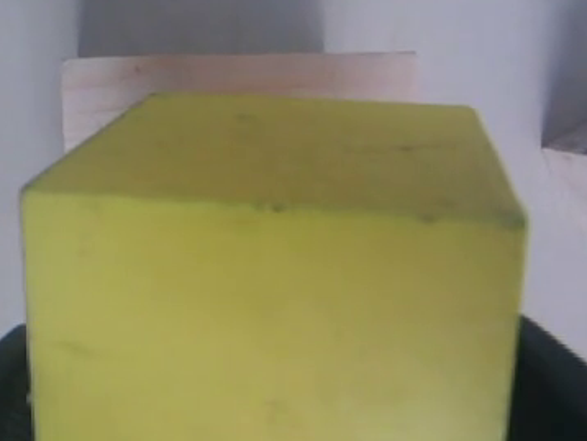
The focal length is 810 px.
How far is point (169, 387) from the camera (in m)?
0.100
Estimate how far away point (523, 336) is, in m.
0.108
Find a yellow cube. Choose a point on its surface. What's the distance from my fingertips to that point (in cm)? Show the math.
Where the fingertips would meet: pixel (270, 381), depth ≈ 12.0 cm
Yellow cube: pixel (271, 353), depth ≈ 9.7 cm
Forward = object depth - fingertip depth = 9.7 - 12.0 = -2.3 cm
Right of the fingertips ≈ 0.0 cm
Down from the fingertips ≈ -1.0 cm
Straight-line distance = √(forward² + right² + down²) = √((-2.3)² + 0.0² + (-1.0)²) = 2.5 cm
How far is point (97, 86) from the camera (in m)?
0.175
